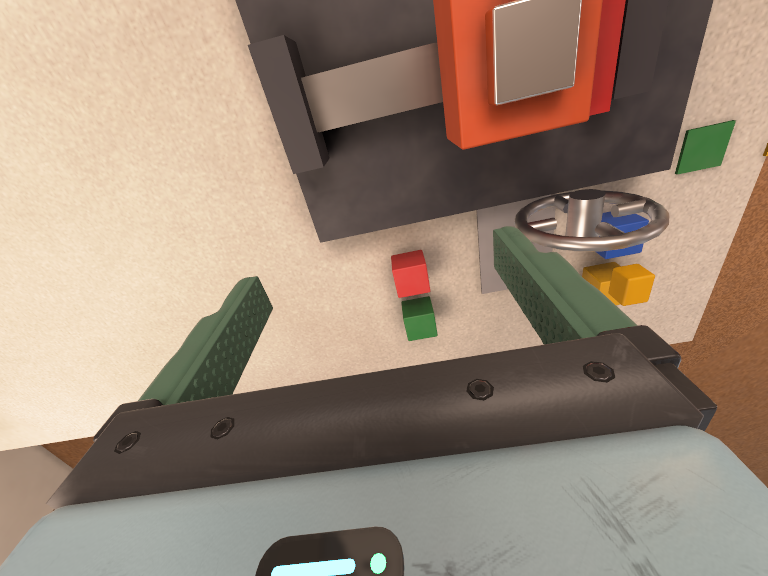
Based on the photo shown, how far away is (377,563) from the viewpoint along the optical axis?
0.039 m

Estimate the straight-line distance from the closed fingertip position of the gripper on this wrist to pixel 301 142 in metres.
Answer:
0.195

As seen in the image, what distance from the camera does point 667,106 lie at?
1.035ft

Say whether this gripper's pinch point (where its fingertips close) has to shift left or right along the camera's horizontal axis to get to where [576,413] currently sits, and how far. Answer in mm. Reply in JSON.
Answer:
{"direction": "right", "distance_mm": 35}

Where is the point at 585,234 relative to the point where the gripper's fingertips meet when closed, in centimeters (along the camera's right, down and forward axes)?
(19.0, -4.1, 14.0)

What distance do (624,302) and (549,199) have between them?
0.139 m

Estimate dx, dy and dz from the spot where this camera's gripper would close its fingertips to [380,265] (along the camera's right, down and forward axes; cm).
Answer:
(-0.1, -2.4, 30.4)

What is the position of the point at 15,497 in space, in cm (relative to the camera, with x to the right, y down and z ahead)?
(-205.8, 117.0, 177.5)

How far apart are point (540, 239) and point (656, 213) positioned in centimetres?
9.5

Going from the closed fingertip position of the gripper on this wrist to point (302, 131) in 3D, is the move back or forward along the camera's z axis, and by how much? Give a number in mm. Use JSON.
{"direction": "forward", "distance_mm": 130}

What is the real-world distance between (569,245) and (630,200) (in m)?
0.104

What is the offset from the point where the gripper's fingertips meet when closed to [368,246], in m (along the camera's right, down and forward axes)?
(-0.018, -0.049, 0.288)

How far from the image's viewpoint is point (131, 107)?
1.140 ft

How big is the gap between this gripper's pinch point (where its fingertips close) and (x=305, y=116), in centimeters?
19.8

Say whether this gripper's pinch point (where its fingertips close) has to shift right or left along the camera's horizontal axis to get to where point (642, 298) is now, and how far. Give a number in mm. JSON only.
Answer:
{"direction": "right", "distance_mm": 205}

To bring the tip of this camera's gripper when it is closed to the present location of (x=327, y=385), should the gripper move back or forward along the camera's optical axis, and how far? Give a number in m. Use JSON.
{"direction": "back", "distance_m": 0.086}

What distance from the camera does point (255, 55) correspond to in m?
0.253

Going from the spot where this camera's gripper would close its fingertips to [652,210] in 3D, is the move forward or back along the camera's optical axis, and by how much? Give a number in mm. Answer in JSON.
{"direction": "forward", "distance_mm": 122}

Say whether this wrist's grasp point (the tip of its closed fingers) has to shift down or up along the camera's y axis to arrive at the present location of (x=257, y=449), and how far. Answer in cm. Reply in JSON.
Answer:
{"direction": "down", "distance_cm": 3.7}

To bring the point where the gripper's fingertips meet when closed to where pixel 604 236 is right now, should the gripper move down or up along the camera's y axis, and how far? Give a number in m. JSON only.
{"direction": "up", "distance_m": 0.033}
